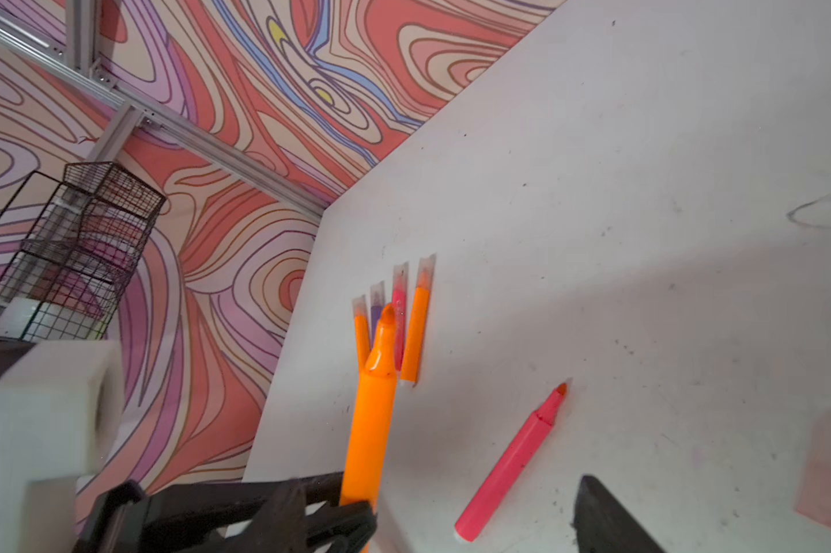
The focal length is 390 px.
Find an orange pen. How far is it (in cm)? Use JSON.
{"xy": [411, 361], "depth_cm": 38.0}
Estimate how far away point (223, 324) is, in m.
0.73
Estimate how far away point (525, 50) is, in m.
0.46
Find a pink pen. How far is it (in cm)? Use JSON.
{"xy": [534, 431], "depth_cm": 24.6}
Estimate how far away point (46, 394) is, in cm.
10.0
